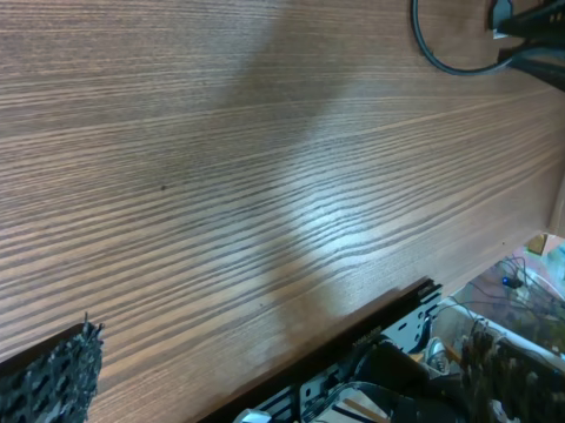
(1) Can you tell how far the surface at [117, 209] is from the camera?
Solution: ~23.5 cm.
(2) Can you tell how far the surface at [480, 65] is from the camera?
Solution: ~41.0 cm.
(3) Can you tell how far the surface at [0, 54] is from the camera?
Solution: ~17.9 cm.
